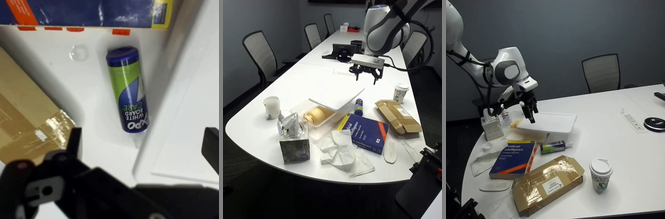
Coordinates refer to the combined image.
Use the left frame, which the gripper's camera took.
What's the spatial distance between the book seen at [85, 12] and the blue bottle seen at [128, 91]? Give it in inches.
5.4 in
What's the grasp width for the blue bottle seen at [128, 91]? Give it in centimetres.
5.1 cm
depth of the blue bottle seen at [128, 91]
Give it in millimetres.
363 mm
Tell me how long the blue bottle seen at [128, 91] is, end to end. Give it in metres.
0.153 m
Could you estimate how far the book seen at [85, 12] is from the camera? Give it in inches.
11.7 in
